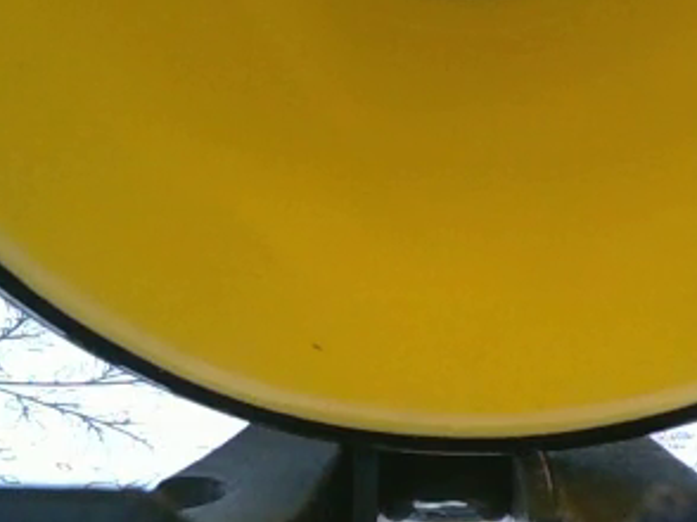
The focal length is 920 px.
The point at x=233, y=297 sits 85mm from the camera.
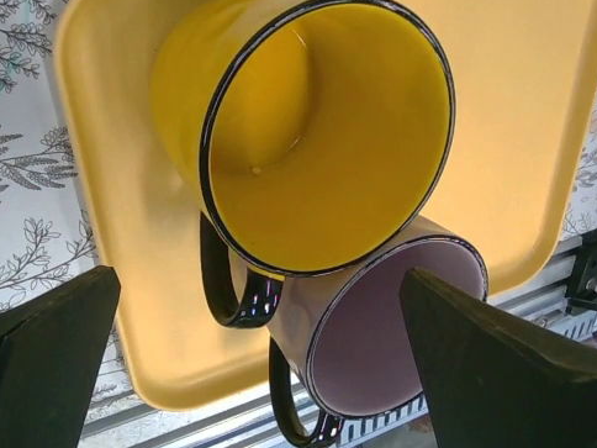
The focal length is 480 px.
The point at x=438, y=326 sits 123mm from the camera.
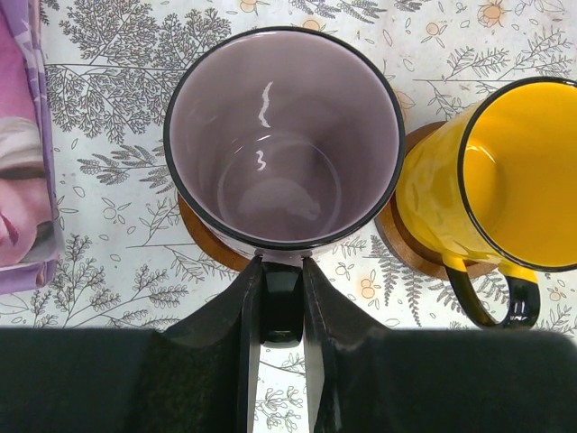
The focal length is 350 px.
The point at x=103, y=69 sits 231mm from the camera.
